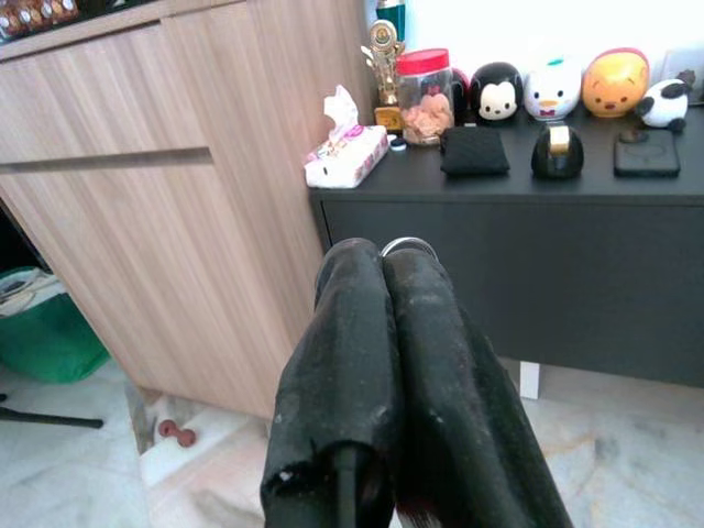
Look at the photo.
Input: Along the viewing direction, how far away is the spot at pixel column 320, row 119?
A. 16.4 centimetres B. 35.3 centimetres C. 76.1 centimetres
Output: C
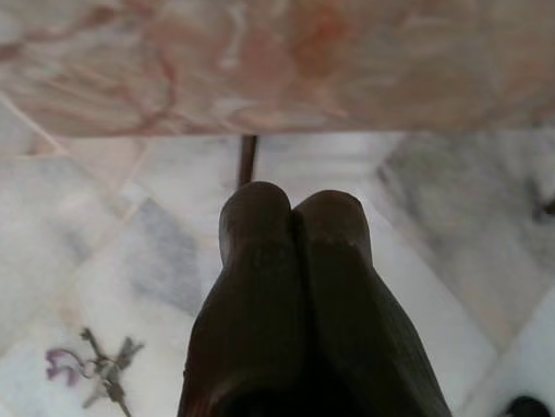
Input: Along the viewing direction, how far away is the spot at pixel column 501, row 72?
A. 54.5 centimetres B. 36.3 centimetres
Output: B
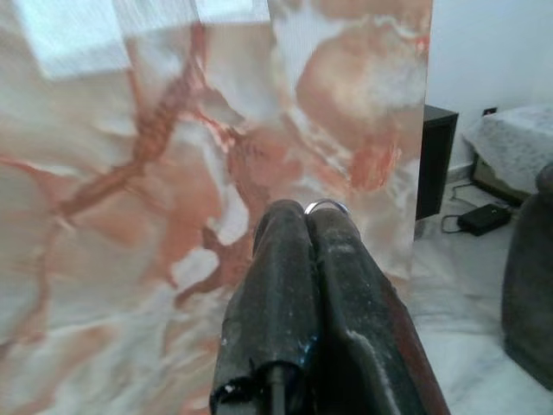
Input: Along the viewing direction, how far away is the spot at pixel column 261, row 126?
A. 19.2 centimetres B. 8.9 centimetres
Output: A
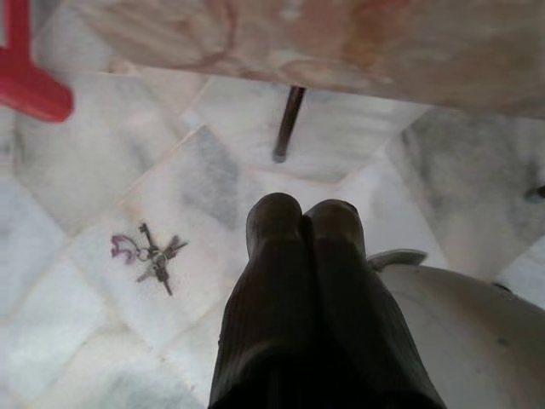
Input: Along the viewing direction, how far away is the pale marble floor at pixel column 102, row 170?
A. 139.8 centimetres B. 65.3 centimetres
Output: B
